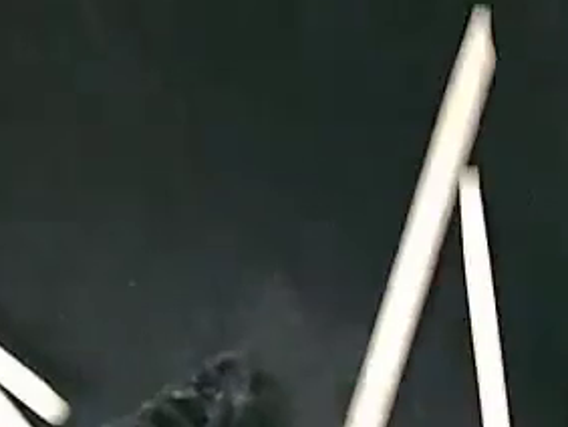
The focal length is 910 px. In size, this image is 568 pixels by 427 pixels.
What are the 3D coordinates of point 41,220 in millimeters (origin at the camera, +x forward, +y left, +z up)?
(208, 54, -2)

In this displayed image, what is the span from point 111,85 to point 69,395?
7.0 cm

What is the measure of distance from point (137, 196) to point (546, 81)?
98 millimetres

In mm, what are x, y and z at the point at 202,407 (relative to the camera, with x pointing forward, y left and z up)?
(115, 10, -25)

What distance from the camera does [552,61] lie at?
21.1 centimetres

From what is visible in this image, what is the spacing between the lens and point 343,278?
8.16 inches

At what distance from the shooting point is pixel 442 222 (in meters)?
0.208

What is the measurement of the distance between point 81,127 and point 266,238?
0.049 metres

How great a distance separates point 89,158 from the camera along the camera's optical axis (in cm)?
20.9

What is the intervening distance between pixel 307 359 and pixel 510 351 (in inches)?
1.84

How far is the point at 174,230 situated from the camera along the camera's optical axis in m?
0.208

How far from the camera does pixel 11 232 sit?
0.682ft

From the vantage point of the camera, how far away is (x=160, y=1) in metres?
0.212

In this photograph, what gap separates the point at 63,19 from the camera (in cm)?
21.1

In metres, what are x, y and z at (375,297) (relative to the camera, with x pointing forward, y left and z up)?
(0.207, -0.021, -0.019)

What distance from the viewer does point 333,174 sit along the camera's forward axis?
0.209m

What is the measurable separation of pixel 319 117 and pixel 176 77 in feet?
0.111

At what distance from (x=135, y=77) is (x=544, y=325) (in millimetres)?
109
